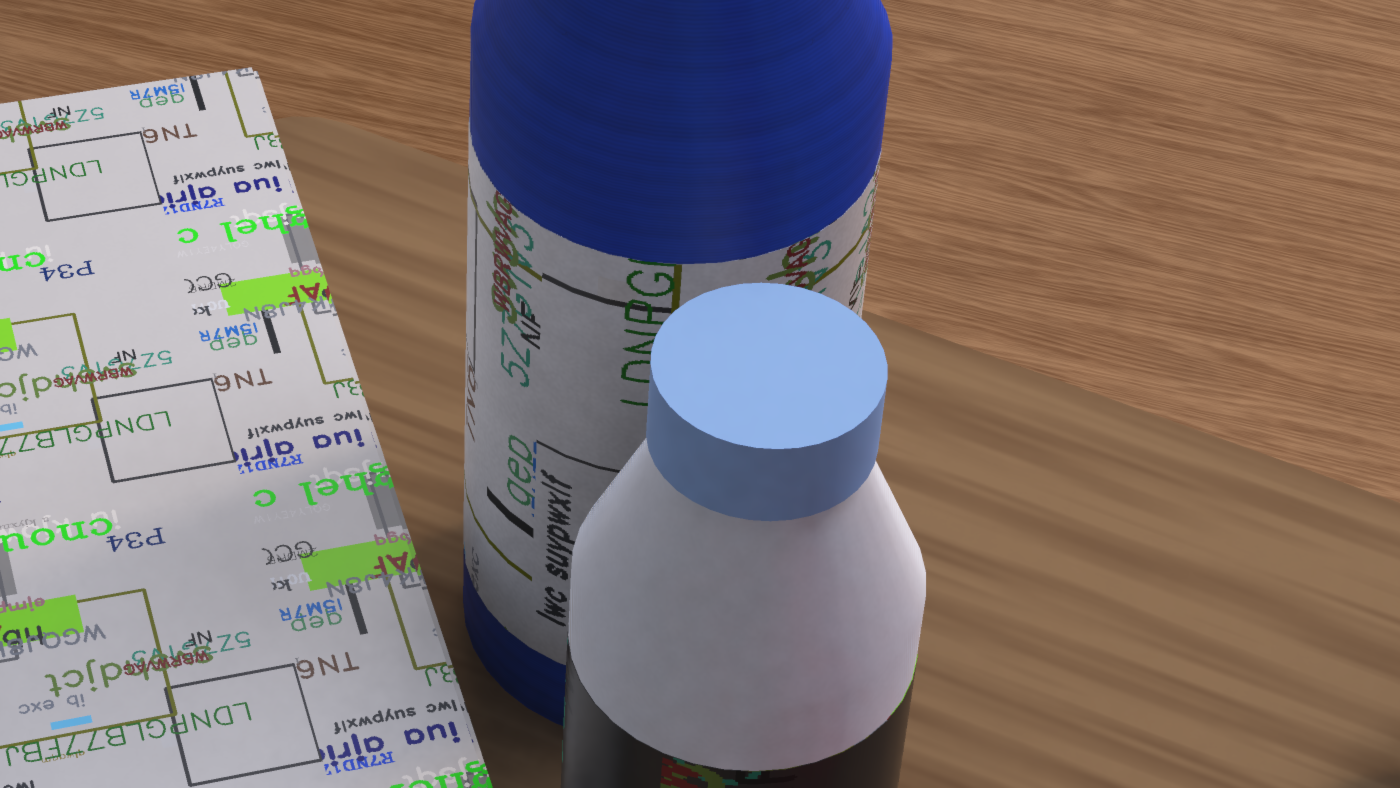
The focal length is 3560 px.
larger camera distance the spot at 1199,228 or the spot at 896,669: the spot at 1199,228
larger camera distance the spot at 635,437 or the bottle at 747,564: the spot at 635,437
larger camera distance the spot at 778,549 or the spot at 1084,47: the spot at 1084,47
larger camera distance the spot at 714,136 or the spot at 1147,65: the spot at 1147,65
